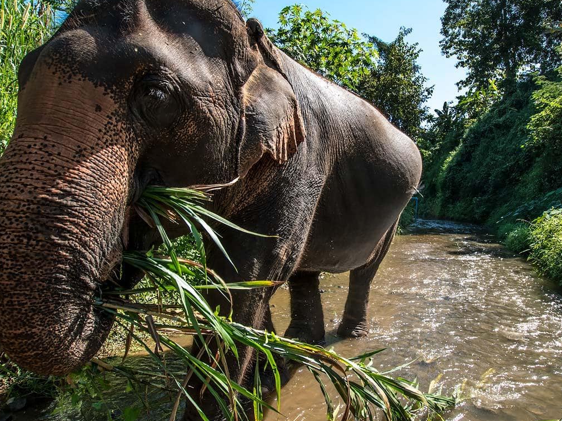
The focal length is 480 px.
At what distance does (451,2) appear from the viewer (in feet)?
80.2

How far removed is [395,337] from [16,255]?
3.15 m

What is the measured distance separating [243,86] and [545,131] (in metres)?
11.7

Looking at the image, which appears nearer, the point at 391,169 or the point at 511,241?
the point at 391,169

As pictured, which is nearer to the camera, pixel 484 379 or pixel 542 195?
pixel 484 379

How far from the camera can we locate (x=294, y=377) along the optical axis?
316cm

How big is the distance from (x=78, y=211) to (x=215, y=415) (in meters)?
1.23

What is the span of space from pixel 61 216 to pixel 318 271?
2322mm

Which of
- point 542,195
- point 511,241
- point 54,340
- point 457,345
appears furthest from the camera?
point 542,195

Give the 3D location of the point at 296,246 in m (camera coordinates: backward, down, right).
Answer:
(-2.45, 0.18, 0.08)

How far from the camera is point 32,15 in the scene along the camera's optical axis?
334 centimetres

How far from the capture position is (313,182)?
257cm

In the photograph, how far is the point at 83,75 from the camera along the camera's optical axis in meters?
1.48

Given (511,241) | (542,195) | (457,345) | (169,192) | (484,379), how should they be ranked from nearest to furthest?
(169,192), (484,379), (457,345), (511,241), (542,195)

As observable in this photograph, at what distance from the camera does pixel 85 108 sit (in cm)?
146

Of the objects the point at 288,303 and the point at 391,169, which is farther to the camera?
the point at 288,303

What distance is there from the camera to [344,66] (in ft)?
22.4

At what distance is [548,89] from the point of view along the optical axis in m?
12.5

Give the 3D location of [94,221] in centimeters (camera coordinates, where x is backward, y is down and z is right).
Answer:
(-139, 3, -51)

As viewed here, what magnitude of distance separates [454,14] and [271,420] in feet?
86.6

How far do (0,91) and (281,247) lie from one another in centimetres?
183

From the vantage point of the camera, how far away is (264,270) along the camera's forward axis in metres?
2.24

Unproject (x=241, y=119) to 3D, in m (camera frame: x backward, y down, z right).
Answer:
(-1.91, -0.36, -0.15)
